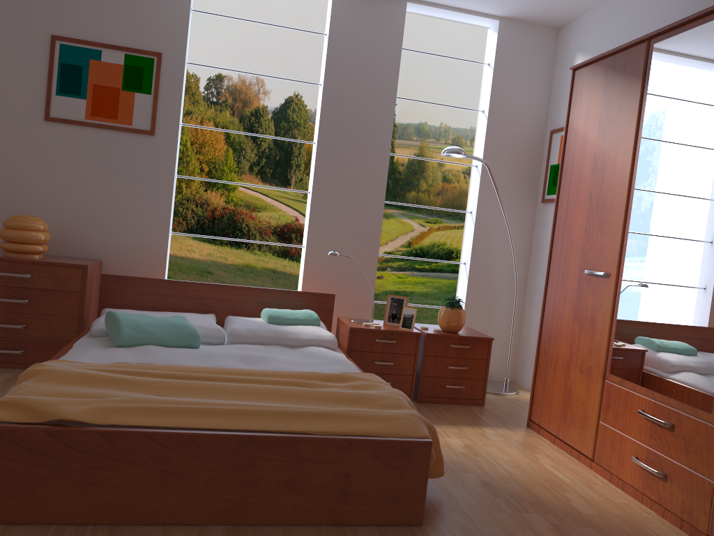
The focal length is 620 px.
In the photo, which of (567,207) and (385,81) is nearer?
(567,207)

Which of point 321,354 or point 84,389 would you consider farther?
point 321,354

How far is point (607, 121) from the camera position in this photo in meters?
3.00

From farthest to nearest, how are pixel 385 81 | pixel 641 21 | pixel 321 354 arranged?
pixel 385 81 → pixel 641 21 → pixel 321 354

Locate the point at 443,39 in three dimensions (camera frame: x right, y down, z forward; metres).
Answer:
(0.87, -2.29, 6.19)

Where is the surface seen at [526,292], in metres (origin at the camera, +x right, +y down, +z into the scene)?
(1.25, 0.18, 4.56)

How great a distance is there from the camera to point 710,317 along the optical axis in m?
2.26

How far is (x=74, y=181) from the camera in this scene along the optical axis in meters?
3.84

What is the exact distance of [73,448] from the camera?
185cm

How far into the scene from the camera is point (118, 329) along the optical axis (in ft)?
9.53

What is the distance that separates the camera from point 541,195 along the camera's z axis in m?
4.47

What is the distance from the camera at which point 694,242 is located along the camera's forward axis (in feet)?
7.80

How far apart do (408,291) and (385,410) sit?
4058 millimetres

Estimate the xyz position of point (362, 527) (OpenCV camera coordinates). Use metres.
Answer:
(0.02, 0.86, 2.05)

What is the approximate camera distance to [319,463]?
6.61 ft

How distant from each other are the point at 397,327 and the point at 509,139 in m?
1.69

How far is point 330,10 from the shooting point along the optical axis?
4.11 m

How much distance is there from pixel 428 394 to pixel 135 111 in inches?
99.4

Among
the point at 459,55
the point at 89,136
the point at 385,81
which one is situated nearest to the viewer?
the point at 89,136

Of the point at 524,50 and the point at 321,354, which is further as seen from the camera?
the point at 524,50

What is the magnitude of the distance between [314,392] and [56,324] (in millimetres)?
1912

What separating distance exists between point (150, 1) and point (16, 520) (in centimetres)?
316

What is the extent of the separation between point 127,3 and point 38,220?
4.75 feet
